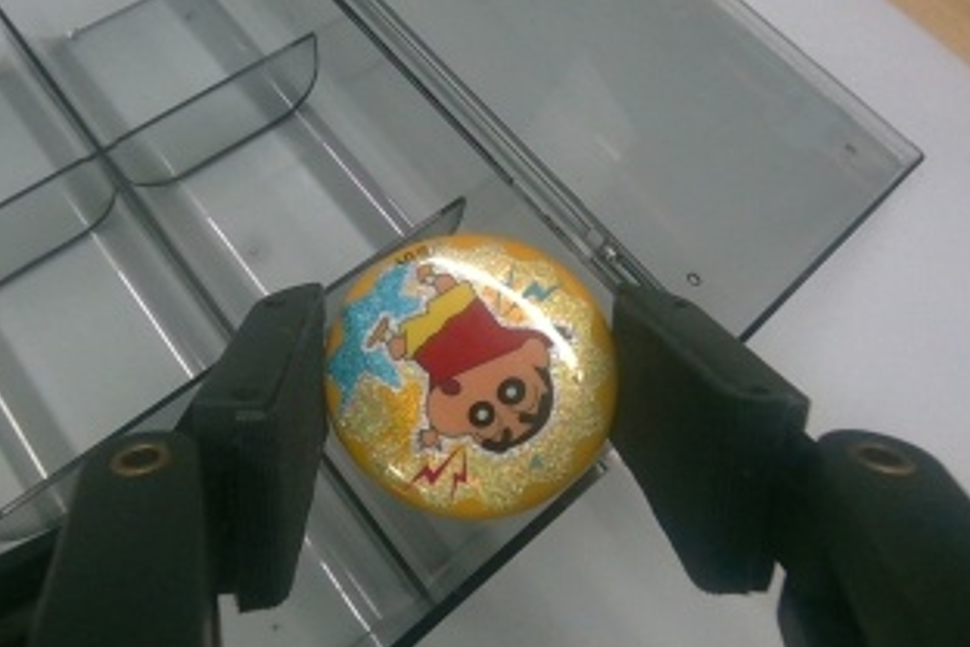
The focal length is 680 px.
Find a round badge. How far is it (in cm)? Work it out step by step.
Position in the image: (467, 356)
Edge pixels: (327, 377), (614, 377)
Size in pixels = 614 - 327 = 287 px
True size ≈ 3.7 cm
Distance = focal length · true size / size in pixels = 680 · 3.7 / 287 = 8.8 cm
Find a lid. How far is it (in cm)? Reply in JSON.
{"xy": [623, 85], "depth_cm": 20.2}
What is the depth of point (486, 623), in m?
0.14
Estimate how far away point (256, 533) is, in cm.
6.9
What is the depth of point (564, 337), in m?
0.08
